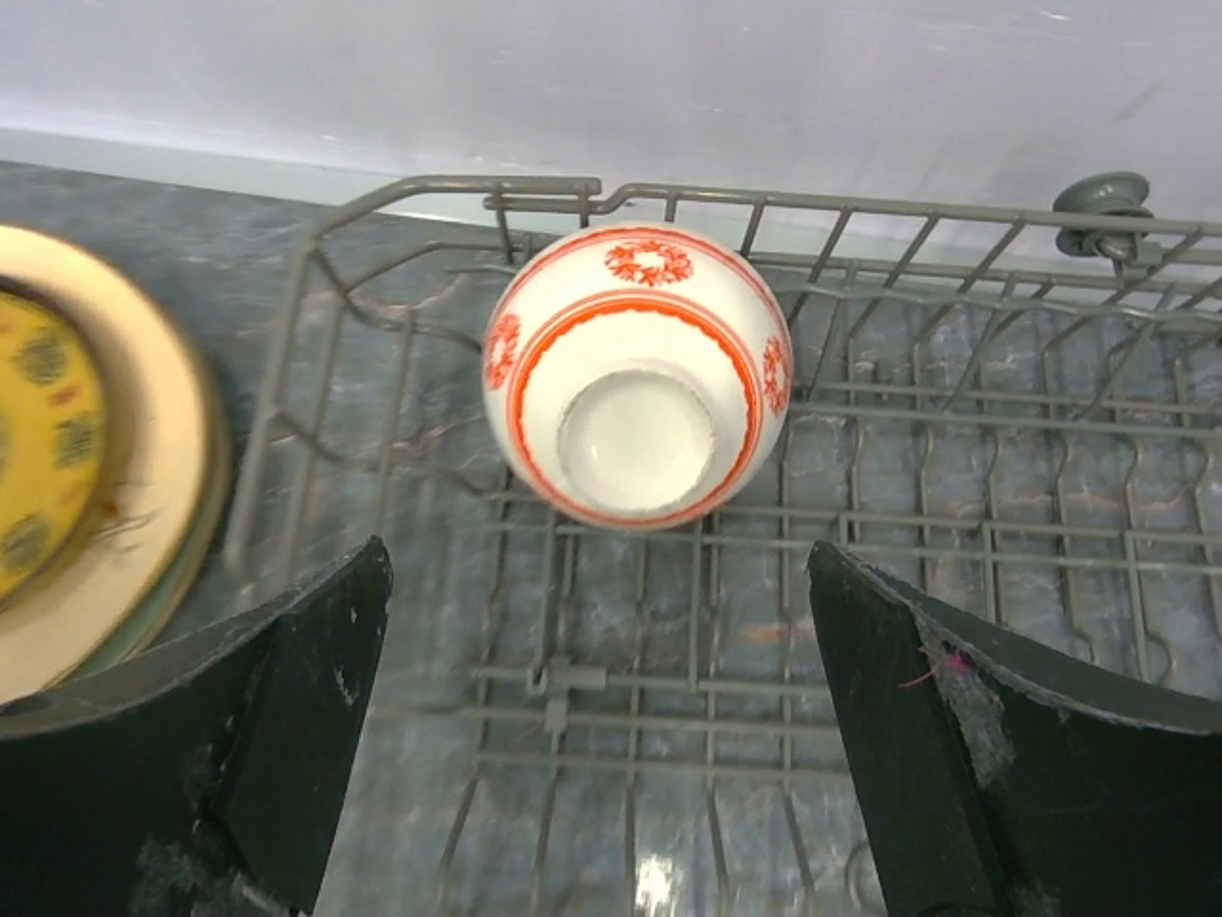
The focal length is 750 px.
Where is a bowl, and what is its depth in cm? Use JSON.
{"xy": [638, 352], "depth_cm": 22.3}
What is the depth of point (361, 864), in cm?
26.8
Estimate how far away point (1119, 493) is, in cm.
31.3
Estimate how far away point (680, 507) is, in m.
0.24
